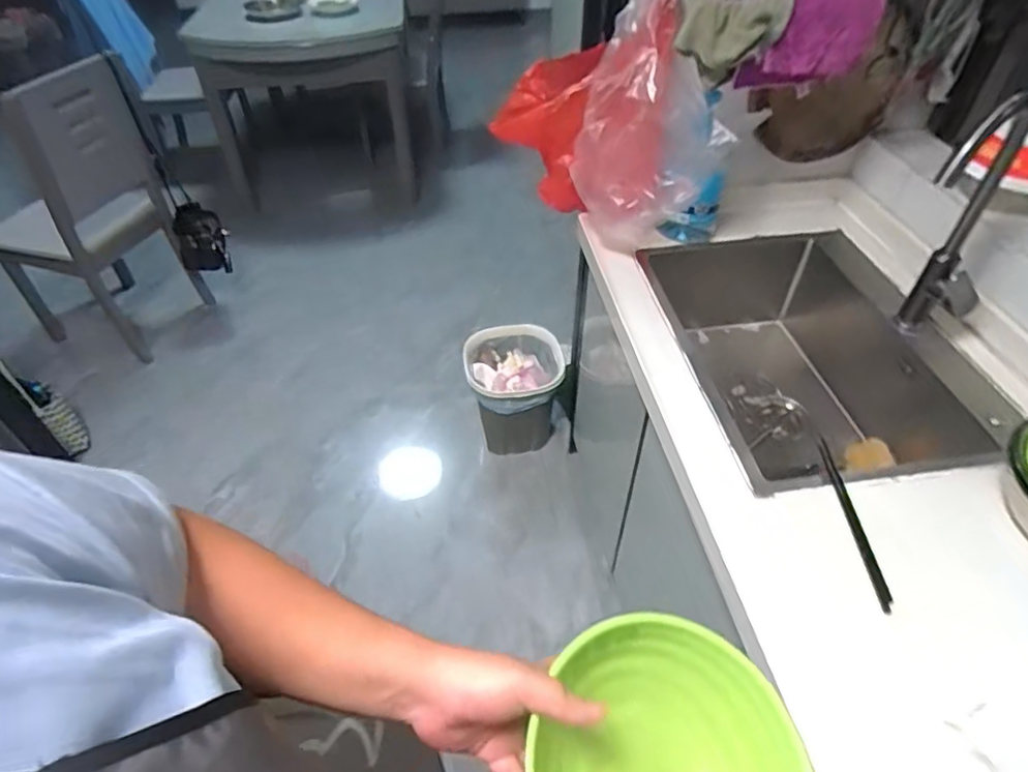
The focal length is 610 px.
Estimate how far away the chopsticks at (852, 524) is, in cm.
76.7
